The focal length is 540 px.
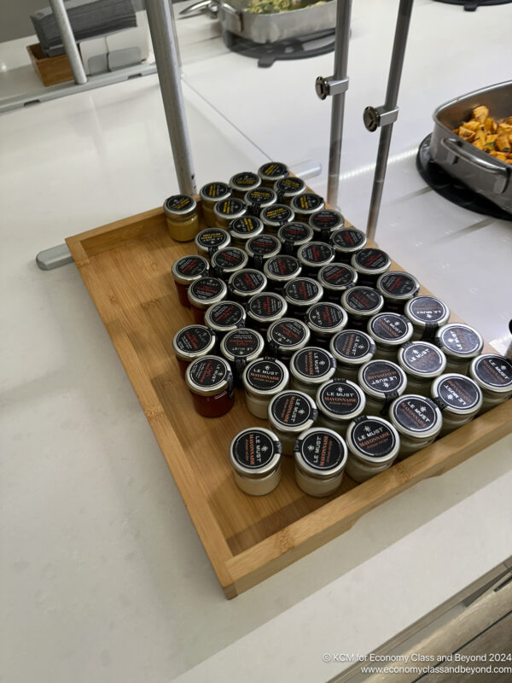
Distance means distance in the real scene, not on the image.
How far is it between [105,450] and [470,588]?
406 millimetres

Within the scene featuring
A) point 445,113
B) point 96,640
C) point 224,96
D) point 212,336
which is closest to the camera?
point 96,640

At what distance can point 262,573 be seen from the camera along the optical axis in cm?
49

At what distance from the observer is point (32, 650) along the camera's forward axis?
19.2 inches

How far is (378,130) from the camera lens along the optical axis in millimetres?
730

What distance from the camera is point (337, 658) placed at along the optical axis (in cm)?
47

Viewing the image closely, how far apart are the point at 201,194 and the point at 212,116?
0.46 metres

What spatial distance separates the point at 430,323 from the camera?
2.02ft

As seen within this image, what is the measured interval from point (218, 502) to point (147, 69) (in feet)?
4.02

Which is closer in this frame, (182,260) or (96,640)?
(96,640)

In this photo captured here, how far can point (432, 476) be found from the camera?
0.56 m

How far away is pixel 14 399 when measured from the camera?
0.69m

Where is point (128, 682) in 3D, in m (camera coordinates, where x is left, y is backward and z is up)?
(0.11, -0.46, -0.29)

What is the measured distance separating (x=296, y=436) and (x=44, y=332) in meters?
0.42

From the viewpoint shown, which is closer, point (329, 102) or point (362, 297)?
point (362, 297)

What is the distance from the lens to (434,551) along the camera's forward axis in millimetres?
523

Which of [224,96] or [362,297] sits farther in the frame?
[224,96]

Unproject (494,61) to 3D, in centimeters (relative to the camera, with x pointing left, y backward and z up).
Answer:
(-29, -66, 34)

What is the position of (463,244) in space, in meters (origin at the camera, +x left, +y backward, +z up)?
(-0.29, -0.75, 0.13)

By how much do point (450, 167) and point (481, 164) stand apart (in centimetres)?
7

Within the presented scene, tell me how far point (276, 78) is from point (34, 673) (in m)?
1.01

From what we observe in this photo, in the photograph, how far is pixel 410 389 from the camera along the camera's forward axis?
588 millimetres

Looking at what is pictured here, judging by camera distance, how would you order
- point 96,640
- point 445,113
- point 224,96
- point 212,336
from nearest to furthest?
point 96,640, point 212,336, point 445,113, point 224,96
